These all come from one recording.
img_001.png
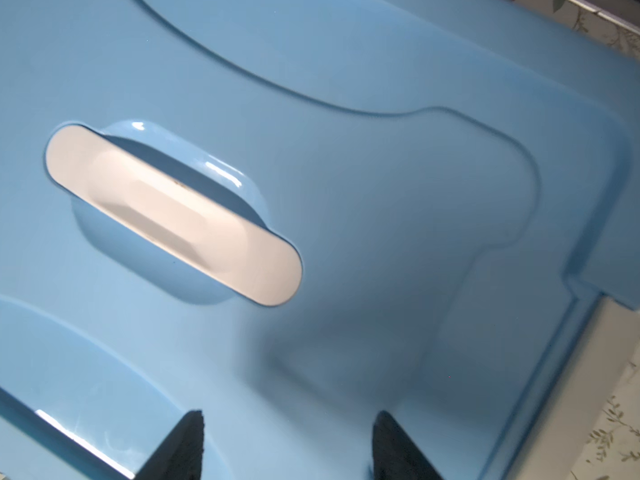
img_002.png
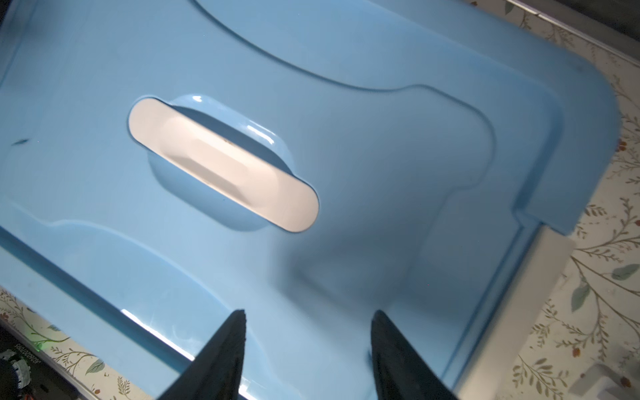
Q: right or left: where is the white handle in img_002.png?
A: Left.
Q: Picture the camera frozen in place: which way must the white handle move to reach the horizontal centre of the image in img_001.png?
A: Right.
